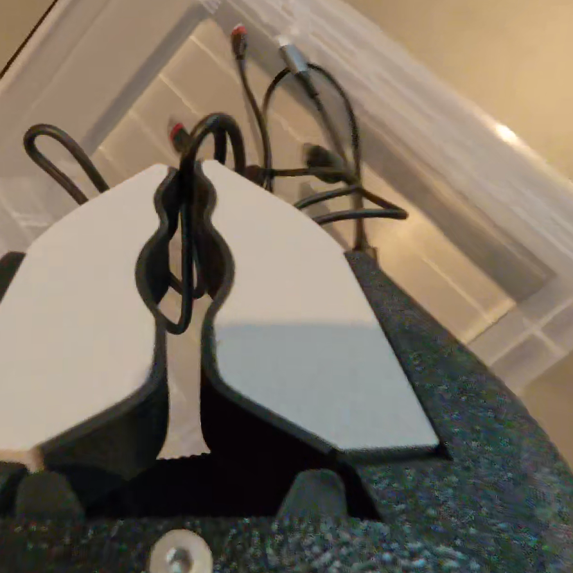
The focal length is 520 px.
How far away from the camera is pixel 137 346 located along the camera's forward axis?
2.95 inches

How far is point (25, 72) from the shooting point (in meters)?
0.256

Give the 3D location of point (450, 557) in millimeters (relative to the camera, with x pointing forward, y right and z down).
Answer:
(58, 14, 25)

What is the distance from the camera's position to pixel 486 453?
72 millimetres

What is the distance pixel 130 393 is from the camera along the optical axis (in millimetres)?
69

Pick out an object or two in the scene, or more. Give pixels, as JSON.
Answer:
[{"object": "thin black usb cable", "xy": [184, 239]}]

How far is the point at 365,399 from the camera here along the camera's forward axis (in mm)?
75

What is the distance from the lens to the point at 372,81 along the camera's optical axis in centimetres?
25.6

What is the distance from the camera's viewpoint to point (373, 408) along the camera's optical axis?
0.243 ft

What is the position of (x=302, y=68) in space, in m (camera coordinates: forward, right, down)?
(0.302, 0.007, -0.132)

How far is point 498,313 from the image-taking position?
0.307 m
